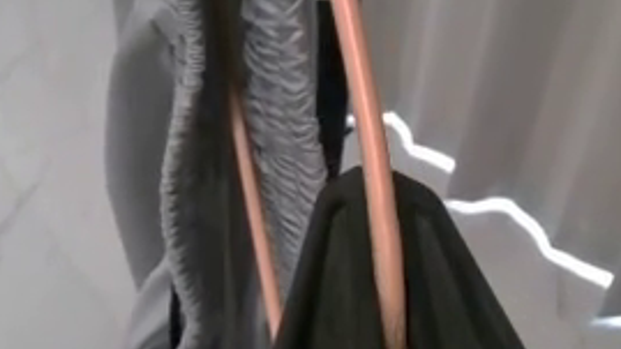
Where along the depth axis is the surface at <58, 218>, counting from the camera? I'd estimate 5.1 ft.
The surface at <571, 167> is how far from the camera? That's 4.7 ft.
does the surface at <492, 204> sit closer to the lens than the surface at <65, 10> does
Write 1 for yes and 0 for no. 1
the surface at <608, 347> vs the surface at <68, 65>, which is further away I think the surface at <68, 65>.
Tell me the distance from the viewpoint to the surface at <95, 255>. The camera is 4.8 ft from the surface at <95, 255>.
